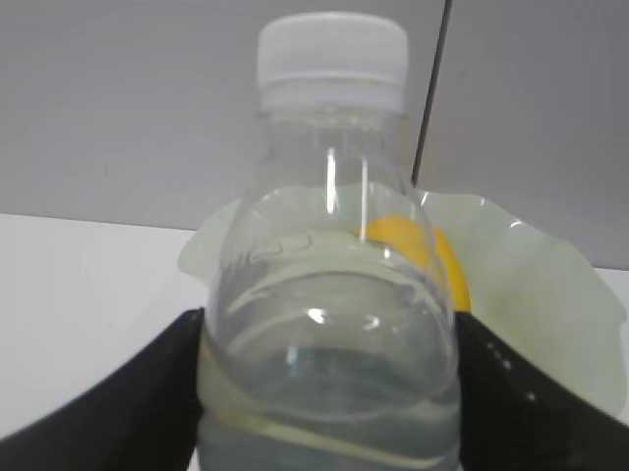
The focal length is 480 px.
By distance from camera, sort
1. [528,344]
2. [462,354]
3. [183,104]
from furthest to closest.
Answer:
[183,104], [528,344], [462,354]

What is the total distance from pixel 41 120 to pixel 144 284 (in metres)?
0.141

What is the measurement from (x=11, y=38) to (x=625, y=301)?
0.423 meters

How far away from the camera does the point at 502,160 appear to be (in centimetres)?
33.4

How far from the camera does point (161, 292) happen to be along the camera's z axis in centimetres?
28.0

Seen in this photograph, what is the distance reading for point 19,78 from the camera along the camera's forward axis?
314 mm

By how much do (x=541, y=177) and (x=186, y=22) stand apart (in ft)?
0.842

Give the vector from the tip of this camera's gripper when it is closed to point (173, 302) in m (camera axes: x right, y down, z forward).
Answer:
(-0.082, 0.016, 0.153)

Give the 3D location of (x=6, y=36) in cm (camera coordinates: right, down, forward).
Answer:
(-19.0, -11.2, 30.0)

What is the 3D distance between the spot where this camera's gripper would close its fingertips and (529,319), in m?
0.176

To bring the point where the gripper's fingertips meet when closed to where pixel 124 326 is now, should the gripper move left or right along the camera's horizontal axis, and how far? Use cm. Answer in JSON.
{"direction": "left", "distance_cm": 10.1}

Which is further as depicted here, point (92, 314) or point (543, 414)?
point (92, 314)

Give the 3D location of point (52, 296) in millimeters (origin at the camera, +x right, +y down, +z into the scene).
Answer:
(-145, 44, 269)

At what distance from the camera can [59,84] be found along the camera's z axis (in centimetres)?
31.6

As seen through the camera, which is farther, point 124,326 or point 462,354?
point 124,326

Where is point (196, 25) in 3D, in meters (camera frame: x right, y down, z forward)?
(-0.073, -0.119, 0.299)

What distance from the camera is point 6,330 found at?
0.243 meters

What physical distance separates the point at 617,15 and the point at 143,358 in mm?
319

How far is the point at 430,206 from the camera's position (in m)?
0.327

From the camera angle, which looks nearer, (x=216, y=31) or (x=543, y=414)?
(x=543, y=414)

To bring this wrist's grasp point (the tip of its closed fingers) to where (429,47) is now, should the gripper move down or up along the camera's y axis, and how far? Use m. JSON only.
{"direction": "up", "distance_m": 0.136}

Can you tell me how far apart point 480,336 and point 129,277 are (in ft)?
0.783

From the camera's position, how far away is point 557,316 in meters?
0.241

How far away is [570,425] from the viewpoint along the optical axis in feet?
0.236

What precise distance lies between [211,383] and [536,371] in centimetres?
6.5

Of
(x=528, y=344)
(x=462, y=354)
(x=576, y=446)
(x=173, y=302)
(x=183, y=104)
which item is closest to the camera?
(x=576, y=446)

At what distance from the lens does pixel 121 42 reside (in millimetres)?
304
